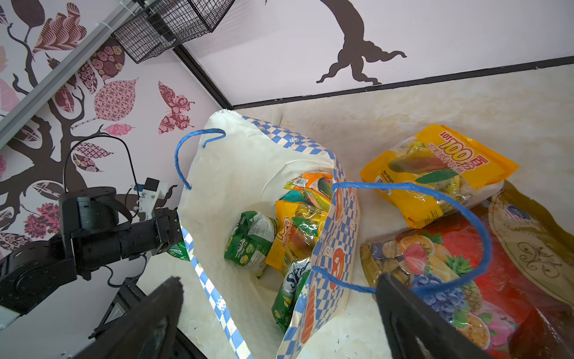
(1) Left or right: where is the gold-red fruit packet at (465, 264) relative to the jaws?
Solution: For the gold-red fruit packet at (465, 264), it's right.
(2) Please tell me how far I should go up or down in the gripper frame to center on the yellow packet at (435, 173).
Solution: The up/down move of the end effector in its own frame that lines it up with the yellow packet at (435, 173) is 0.063 m down.
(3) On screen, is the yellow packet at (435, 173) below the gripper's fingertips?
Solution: No.
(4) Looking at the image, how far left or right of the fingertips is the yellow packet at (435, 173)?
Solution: It's 0.257 m to the right.
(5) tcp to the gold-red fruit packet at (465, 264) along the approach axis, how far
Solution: 0.120 m or so.
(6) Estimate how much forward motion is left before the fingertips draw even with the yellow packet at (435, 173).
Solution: Roughly 0.223 m.
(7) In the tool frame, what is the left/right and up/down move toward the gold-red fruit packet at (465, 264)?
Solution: Move the gripper 0.249 m to the right and 0.135 m down.
